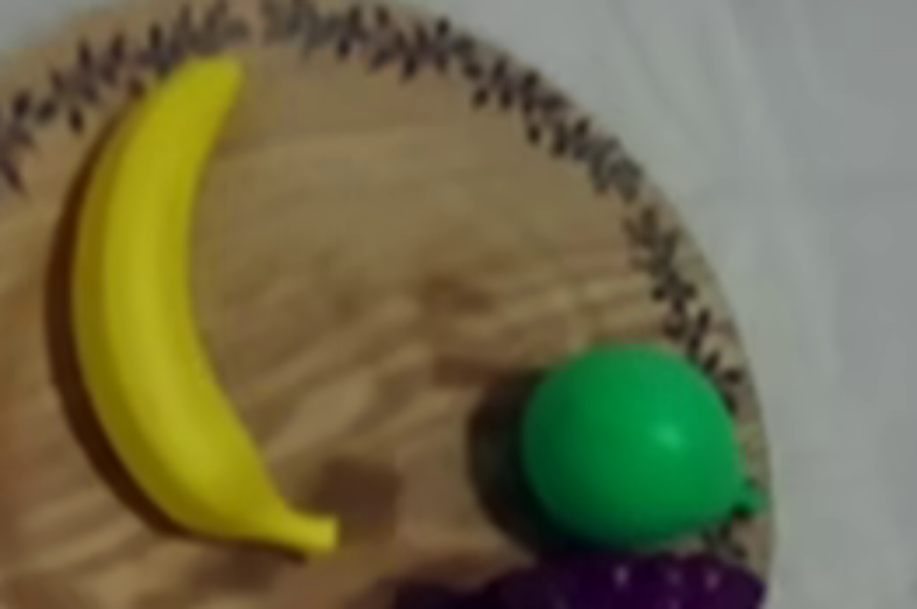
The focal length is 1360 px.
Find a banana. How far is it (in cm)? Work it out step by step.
Location: (162, 404)
Edge pixels: (137, 108), (226, 536)
Apparent size = √((226 - 137)² + (536 - 108)²) = 437 px
Real size ≈ 13.1 cm
Depth = focal length · real size / apparent size = 1360 · 13.1 / 437 = 40.8 cm
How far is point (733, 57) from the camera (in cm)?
57.4
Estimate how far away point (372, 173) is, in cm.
46.7
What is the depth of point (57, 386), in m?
0.398
